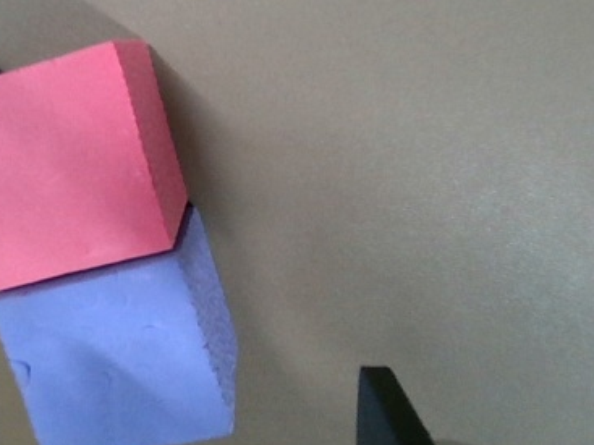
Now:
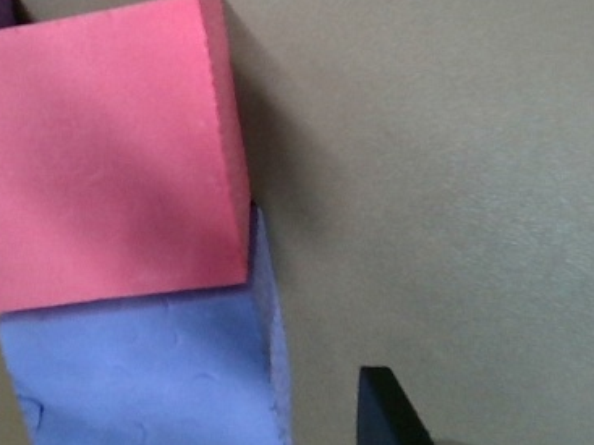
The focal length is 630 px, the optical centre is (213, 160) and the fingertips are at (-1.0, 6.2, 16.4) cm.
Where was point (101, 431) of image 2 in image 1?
[76, 382]
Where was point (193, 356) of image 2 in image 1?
[140, 311]
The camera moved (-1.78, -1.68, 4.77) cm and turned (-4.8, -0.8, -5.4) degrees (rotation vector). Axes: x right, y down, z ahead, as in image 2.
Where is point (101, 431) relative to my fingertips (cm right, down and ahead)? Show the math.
Same point in image 1: (76, 382)
Lens distortion: small
With the camera's turn undone = (76, 382) rotated by (4.8, 0.8, 5.4) degrees = (71, 311)
Disparity in y = 311 - 431 = -120 px
Pixels from centre = 311 - 160 = 151 px
Depth = (focal length × move down - pixels from centre × move ahead) / disparity = (630 × (-1.68) - 151 × 4.77) / (-120) = (-1058.4 - 720.27) / (-120) = -1778.67 / (-120) = 14.8 cm
Right of the camera = (x - centre x) × depth / focal length = (101 - 213) × 14.8 / 630 = -2.6 cm
Down from the camera = (y - centre y) × depth / focal length = (431 - 160) × 14.8 / 630 = 6.4 cm
Offset = (right, down, depth) - fingertips = (-2.6, 6.4, 14.8) - (-1.0, 6.2, 16.4) = (-1.6, 0.2, -1.6) cm
Would the fingertips close on that exact spot? yes
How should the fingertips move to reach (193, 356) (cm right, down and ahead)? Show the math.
Same point in image 1: (140, 311)
Lens distortion: small
With the camera's turn undone = (140, 311) rotated by (4.8, 0.8, 5.4) degrees = (139, 249)
Disparity in y = 249 - 356 = -107 px
Pixels from centre = 249 - 160 = 89 px
Depth = (focal length × move down - pixels from centre × move ahead) / disparity = (630 × (-1.68) - 89 × 4.77) / (-107) = (-1058.4 - 424.53) / (-107) = -1482.93 / (-107) = 13.9 cm
Right of the camera = (x - centre x) × depth / focal length = (193 - 213) × 13.9 / 630 = -0.4 cm
Down from the camera = (y - centre y) × depth / focal length = (356 - 160) × 13.9 / 630 = 4.3 cm
Offset = (right, down, depth) - fingertips = (-0.4, 4.3, 13.9) - (-1.0, 6.2, 16.4) = (0.6, -1.9, -2.5) cm
Would the fingertips close on that exact spot? no
